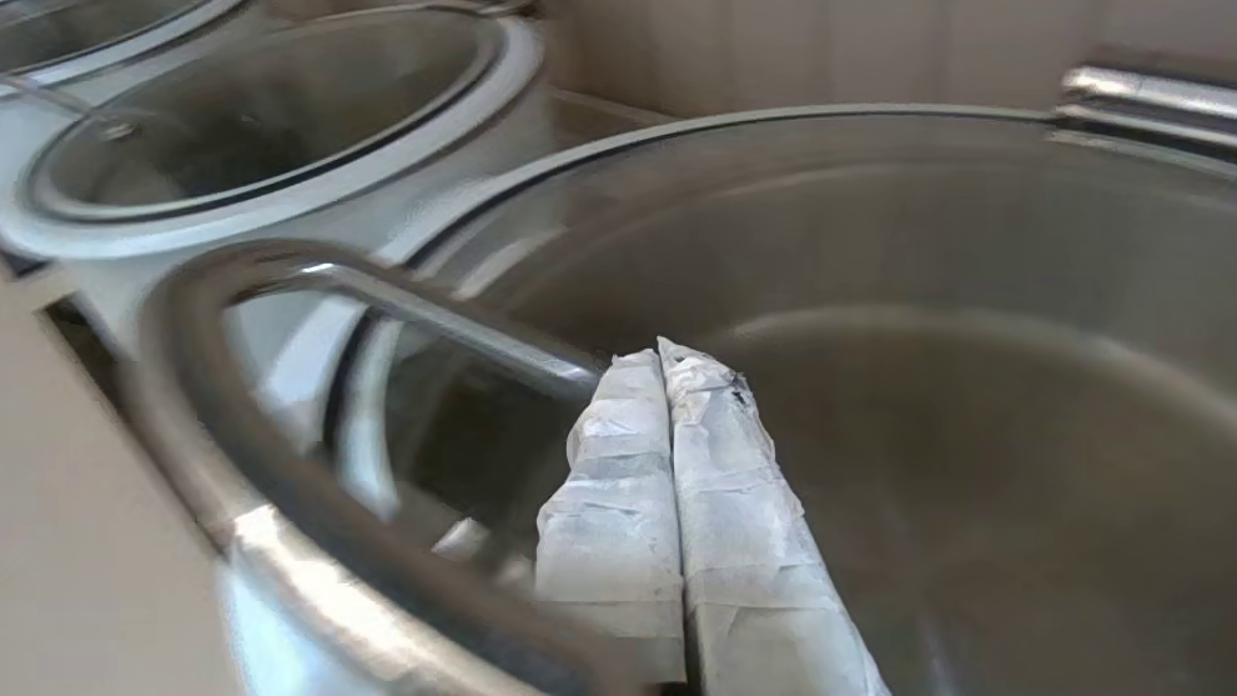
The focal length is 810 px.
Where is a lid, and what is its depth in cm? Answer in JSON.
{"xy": [288, 103], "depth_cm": 58.9}
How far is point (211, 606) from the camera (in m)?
0.345
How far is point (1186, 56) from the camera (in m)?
0.319
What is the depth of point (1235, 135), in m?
0.296
